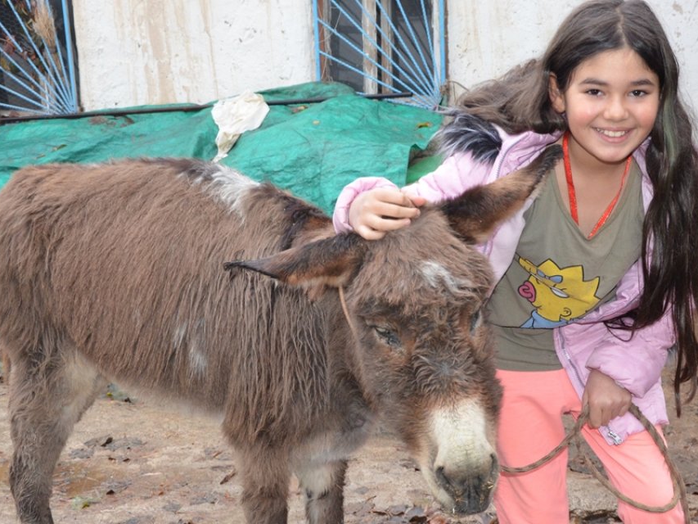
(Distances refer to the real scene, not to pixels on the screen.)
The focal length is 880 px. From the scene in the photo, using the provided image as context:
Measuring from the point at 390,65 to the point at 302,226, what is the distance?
4.94m

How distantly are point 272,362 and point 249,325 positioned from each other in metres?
0.17

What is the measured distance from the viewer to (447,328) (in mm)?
2356

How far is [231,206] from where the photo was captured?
332 cm

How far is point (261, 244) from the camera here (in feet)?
10.3

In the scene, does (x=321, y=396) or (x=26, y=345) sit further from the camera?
(x=26, y=345)

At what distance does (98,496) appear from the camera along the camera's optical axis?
4570 millimetres

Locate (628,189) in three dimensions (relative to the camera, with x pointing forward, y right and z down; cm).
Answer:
(279, 89, -23)

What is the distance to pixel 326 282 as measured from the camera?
100 inches

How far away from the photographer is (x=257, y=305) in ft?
10.4

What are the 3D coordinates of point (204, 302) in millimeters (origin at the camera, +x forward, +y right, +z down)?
(3307, -533, 150)

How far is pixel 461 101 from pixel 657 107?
67 cm

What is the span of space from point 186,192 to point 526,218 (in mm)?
1386

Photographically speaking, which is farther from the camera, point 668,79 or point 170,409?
point 170,409

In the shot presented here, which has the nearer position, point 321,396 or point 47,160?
point 321,396

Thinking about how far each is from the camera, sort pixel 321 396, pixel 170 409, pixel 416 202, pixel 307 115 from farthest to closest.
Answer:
pixel 307 115, pixel 170 409, pixel 321 396, pixel 416 202

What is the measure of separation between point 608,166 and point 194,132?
15.0 ft

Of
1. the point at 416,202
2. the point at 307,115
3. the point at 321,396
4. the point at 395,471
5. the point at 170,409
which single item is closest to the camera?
the point at 416,202

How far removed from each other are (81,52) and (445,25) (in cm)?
323

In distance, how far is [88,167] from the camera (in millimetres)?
3920

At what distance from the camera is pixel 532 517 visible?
120 inches

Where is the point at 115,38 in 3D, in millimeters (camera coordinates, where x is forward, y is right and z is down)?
(7838, -2037, -1958)

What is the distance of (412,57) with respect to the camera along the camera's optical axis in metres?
7.43
